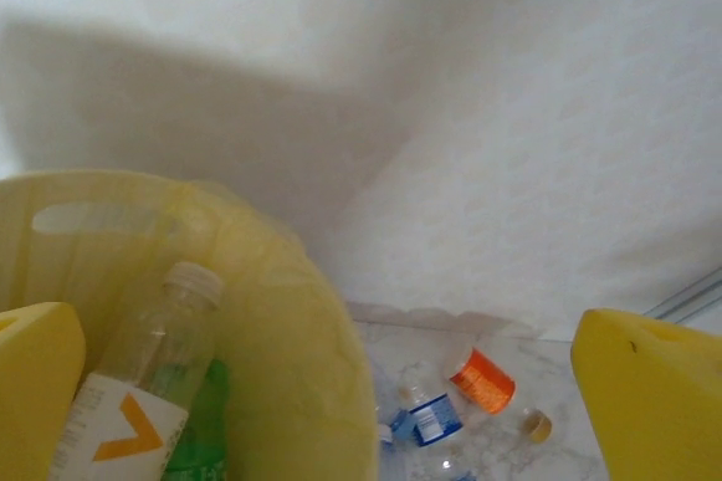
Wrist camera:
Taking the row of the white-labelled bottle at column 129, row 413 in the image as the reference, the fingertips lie above it.
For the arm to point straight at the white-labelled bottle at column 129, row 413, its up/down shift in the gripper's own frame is 0.18 m down.
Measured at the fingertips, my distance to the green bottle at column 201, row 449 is 0.28 m.
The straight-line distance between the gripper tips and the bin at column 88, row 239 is 0.27 m.
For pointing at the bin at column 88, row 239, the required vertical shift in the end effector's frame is down.
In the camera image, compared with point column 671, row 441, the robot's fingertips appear higher.
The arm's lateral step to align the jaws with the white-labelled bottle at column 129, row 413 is 0.11 m left.
